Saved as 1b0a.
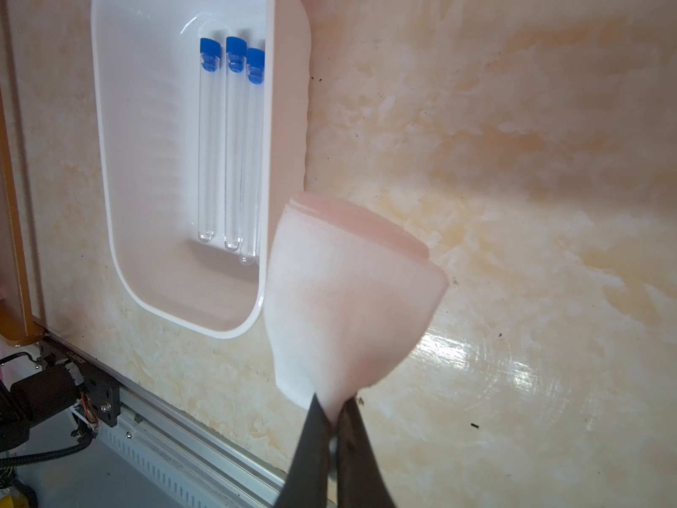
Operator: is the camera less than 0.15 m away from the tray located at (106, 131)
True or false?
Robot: False
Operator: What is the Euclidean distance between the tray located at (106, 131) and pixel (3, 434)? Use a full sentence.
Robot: The distance separating the tray located at (106, 131) and pixel (3, 434) is roughly 0.388 m.
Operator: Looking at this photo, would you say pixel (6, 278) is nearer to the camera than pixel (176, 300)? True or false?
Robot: False
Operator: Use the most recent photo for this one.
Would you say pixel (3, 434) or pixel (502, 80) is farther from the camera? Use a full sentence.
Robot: Between pixel (3, 434) and pixel (502, 80), the more distant from the lens is pixel (3, 434).
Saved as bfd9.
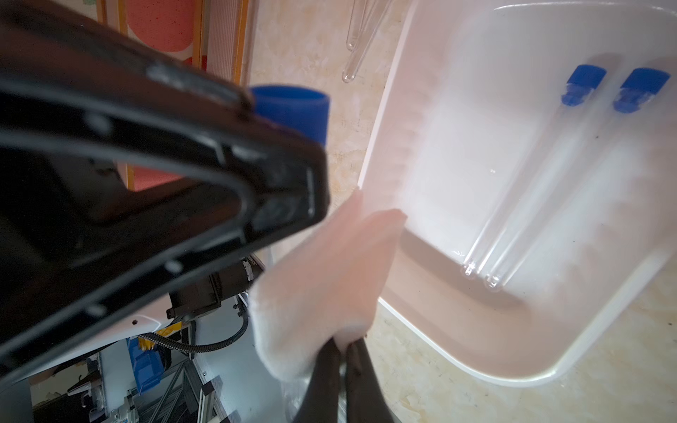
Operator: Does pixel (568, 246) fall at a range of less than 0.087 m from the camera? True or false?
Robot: False
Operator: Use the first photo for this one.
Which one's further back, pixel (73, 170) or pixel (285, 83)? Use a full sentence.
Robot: When pixel (73, 170) and pixel (285, 83) are compared by camera distance, the farther is pixel (73, 170).
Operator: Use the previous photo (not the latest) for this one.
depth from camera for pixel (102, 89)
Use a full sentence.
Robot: Relative to the camera, pixel (102, 89) sits at a depth of 0.208 m.
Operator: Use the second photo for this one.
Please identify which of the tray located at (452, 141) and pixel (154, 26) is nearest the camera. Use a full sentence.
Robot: Weighing the tray located at (452, 141) against pixel (154, 26) for camera distance, the nearer is the tray located at (452, 141).
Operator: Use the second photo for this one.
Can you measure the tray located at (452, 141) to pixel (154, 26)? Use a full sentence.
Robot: The actual distance between the tray located at (452, 141) and pixel (154, 26) is close to 0.577 m.
